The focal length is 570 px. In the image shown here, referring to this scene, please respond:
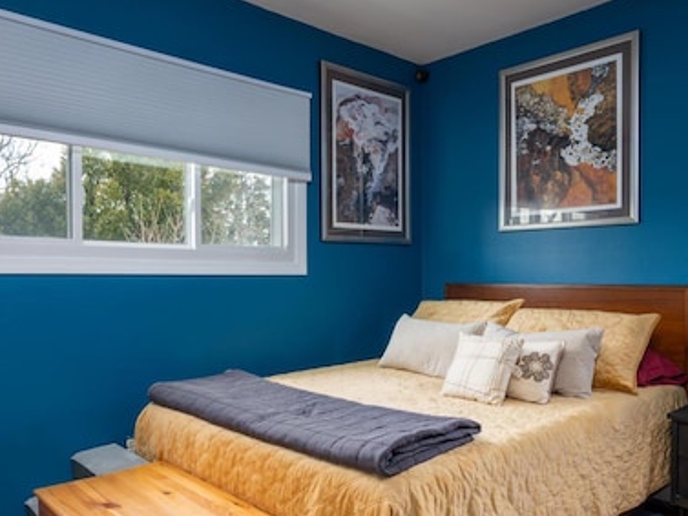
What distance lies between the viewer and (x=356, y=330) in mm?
3747

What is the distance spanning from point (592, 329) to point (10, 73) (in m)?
2.78

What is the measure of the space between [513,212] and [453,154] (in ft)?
2.17

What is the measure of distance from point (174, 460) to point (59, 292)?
930 mm

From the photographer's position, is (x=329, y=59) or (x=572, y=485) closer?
(x=572, y=485)

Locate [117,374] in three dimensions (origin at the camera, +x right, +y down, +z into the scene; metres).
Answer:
(-1.06, 0.55, 2.69)

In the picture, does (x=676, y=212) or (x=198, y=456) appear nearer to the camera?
(x=198, y=456)

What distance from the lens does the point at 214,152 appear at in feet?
9.87

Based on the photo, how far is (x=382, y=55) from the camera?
3968 mm

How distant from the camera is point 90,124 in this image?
2597 millimetres

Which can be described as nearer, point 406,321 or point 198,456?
point 198,456

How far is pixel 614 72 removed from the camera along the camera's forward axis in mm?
3153

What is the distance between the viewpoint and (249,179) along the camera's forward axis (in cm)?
331

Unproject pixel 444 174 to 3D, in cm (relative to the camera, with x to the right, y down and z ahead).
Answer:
(71, -59, 405)

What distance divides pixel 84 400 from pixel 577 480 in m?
2.11

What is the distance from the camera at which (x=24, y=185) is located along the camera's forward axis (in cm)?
255

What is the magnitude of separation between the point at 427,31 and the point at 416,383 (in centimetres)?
222

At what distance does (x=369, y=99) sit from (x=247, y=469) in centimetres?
271

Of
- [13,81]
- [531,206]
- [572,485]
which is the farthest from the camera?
[531,206]

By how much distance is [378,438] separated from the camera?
1625 mm

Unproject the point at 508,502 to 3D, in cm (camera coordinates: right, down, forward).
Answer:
(51, 76, 172)

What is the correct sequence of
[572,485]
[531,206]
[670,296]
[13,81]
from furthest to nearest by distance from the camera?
[531,206] > [670,296] > [13,81] > [572,485]

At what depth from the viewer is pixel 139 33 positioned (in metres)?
2.81
